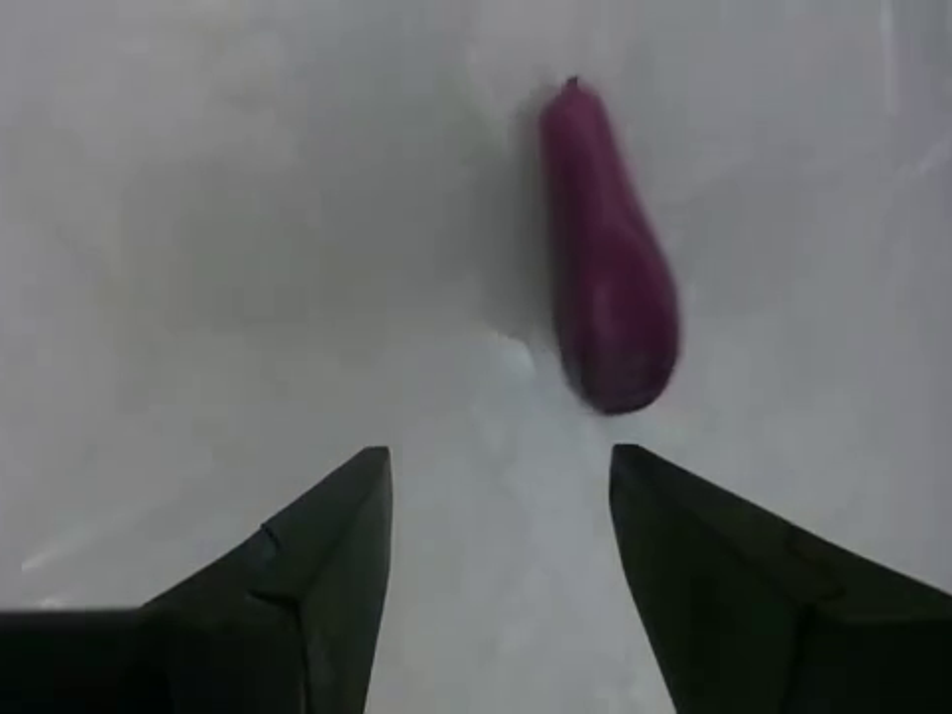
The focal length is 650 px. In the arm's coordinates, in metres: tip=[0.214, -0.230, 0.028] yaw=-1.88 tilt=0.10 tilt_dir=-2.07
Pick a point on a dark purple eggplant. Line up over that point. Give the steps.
Dark purple eggplant: at (607, 246)
Where the gripper would land: (468, 385)
Error right in the image ~ 0.024 m
Error up in the image ~ 0.033 m
Image right, in the arm's axes = (cos(yaw), sin(yaw)) = (cos(-1.88), sin(-1.88)) = (-0.304, -0.953)
Image up, in the arm's axes = (-sin(yaw), cos(yaw)) = (0.953, -0.304)
Move = error right * image right + error up * image up = 0.024 * (-0.304, -0.953) + 0.033 * (0.953, -0.304) = (0.024, -0.033) m
New position = tip + move = (0.214, -0.230) + (0.024, -0.033) = (0.238, -0.263) m
Distance to move = sqrt(0.024**2 + (-0.033)**2) = 0.041 m
Already lined up (within 0.02 m)? 0.041 >= 0.02, so no
